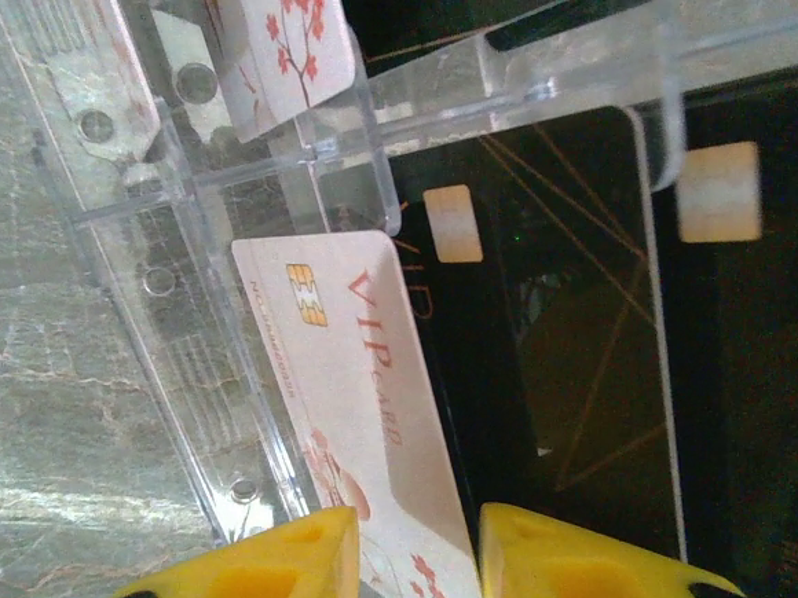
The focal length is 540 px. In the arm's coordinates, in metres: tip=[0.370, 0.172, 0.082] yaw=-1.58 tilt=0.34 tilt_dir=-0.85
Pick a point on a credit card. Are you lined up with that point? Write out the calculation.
Credit card: at (369, 371)
Where the gripper would land: (417, 527)
Offset right in the image: about -0.008 m
Offset up in the image: about 0.029 m
Image right, in the arm's axes = (cos(yaw), sin(yaw)) = (cos(-1.58), sin(-1.58)) = (-0.009, -1.000)
Image up, in the arm's axes = (-sin(yaw), cos(yaw)) = (1.000, -0.009)
Move = offset right * image right + offset up * image up = -0.008 * (-0.009, -1.000) + 0.029 * (1.000, -0.009) = (0.029, 0.008) m
Target = tip + move = (0.370, 0.172) + (0.029, 0.008) = (0.399, 0.180) m
Distance to move = sqrt(0.029^2 + 0.008^2) = 0.030 m
Lined up (within 0.02 m)? 0.030 >= 0.02, so no
